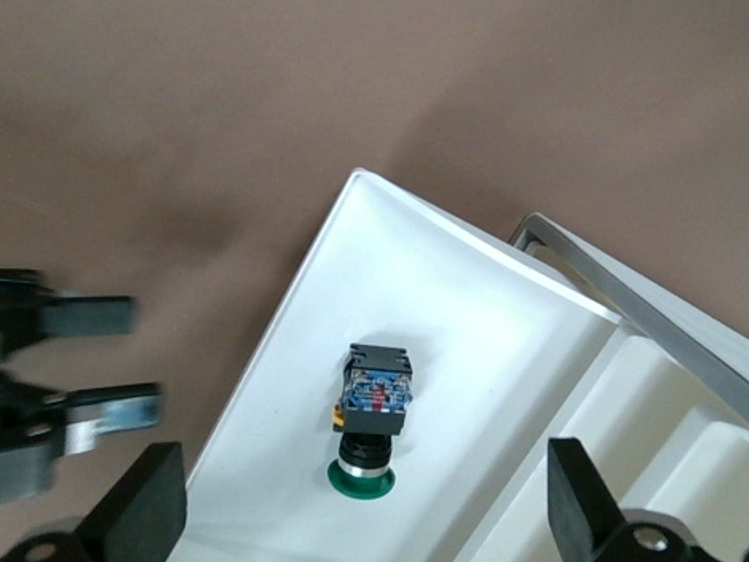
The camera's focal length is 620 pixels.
[request] In the direction the gripper is pointing, how far off is the green-capped button at x=369, y=425? (Unit: centimetres)
[reply] 15.9 centimeters in the pointing direction.
[request] Is the green-capped button at x=369, y=425 within 4.7 centimeters of the gripper's line of approach? Write 1 for yes and 0 for no.
[reply] 0
